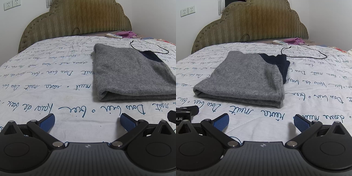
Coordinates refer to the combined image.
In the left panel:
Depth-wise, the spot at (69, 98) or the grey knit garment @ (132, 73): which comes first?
The spot at (69, 98)
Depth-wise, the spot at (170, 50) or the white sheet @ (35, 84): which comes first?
The white sheet @ (35, 84)
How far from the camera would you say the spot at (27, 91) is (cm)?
Approximately 21.2 cm
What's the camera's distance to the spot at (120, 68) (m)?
Approximately 0.232 m
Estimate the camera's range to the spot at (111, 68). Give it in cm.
Approximately 23.6 cm
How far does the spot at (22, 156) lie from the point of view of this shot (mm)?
Approximately 40 mm
